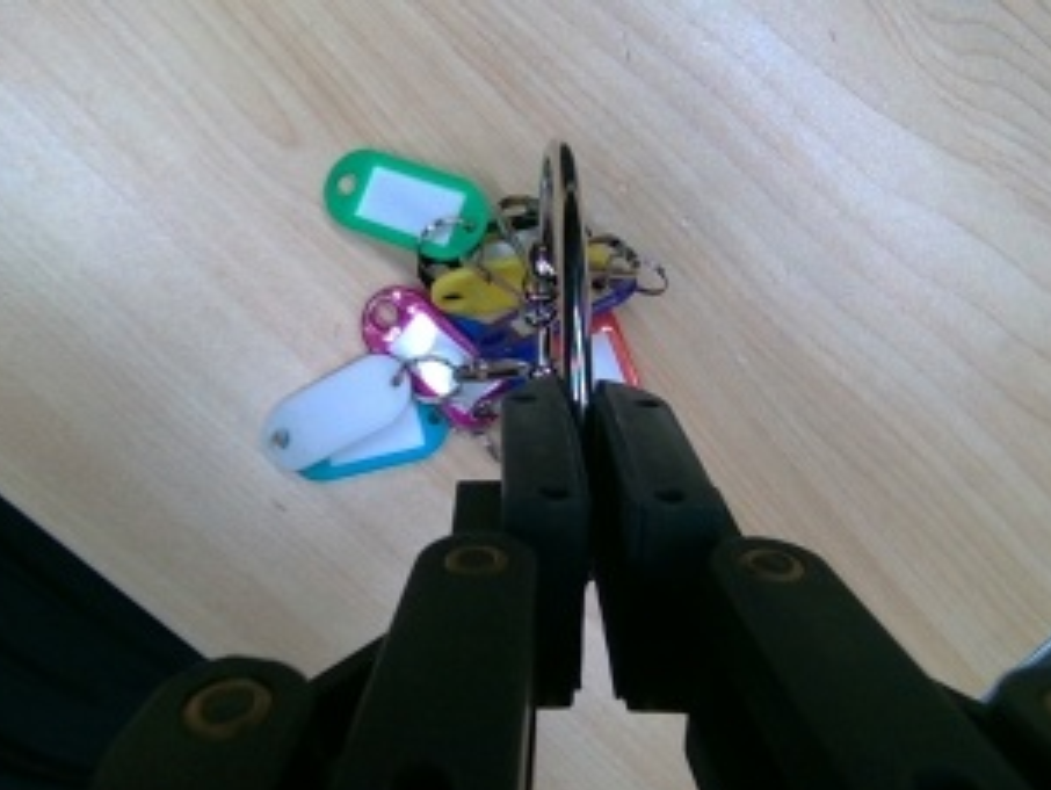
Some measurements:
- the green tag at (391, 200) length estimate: 1.8 inches
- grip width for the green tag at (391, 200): 0.8 inches
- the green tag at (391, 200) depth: 8.0 inches
